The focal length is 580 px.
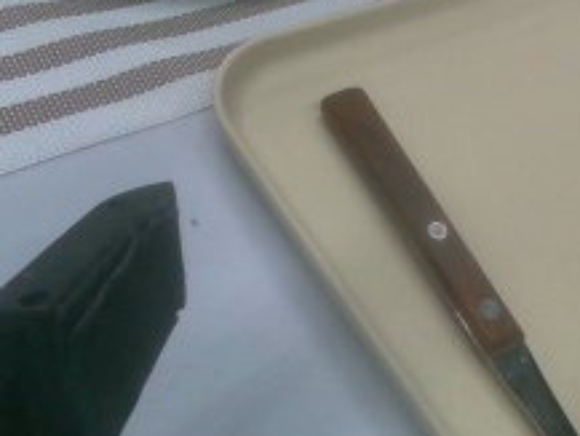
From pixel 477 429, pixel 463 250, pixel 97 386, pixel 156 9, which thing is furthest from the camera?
pixel 156 9

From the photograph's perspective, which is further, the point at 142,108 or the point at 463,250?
the point at 142,108

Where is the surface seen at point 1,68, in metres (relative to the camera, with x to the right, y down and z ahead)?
(-0.095, -0.050, 0.199)

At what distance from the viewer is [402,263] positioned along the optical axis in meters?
0.173

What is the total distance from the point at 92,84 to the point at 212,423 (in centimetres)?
11.9

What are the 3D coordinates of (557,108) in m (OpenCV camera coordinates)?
(0.107, -0.044, 0.219)

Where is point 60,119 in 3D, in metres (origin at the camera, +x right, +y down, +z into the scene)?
(-0.072, -0.032, 0.191)

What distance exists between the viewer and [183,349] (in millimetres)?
155

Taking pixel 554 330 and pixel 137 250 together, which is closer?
pixel 137 250

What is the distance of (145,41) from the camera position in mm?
214

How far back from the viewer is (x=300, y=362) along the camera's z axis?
6.15 inches

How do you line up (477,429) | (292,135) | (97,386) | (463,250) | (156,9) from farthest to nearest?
1. (156,9)
2. (292,135)
3. (463,250)
4. (477,429)
5. (97,386)

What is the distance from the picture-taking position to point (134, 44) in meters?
0.213

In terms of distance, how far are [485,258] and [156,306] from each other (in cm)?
12.0

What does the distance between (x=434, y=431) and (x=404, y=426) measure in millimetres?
11

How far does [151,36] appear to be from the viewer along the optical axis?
0.711 ft

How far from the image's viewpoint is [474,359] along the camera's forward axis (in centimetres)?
15.9

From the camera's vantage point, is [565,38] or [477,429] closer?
[477,429]

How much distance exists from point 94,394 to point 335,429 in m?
0.088

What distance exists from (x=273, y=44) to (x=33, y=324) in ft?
0.528

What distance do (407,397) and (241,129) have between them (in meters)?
0.099

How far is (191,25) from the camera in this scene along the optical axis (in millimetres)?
223

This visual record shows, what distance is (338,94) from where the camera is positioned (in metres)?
0.195
